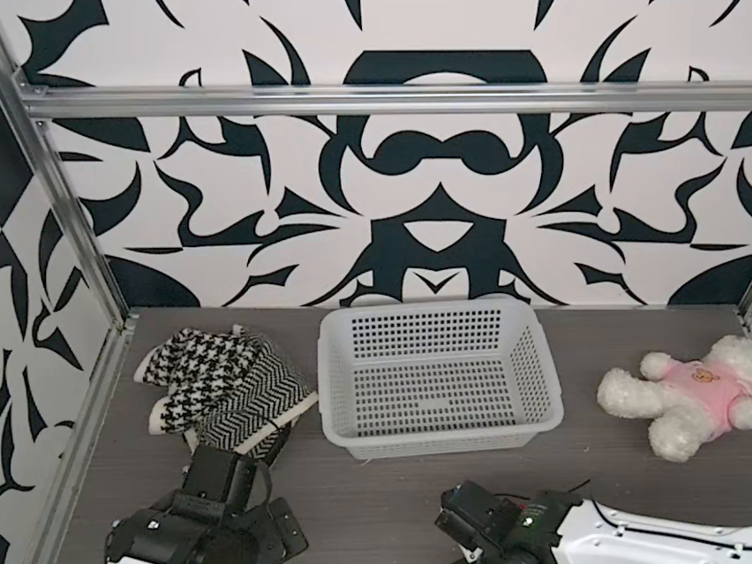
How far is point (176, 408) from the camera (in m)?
0.95
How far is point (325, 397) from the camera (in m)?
0.97
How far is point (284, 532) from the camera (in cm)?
74.9
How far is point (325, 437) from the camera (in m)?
0.93
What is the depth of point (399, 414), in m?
1.07
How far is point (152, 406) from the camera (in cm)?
95.7
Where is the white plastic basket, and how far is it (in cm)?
(394, 384), 111.3 cm
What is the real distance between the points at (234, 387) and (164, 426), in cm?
11.1
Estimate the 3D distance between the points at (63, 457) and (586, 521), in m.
0.87
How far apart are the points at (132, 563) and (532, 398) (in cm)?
66.0
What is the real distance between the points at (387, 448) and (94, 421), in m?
0.51
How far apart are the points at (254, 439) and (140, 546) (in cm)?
44.2
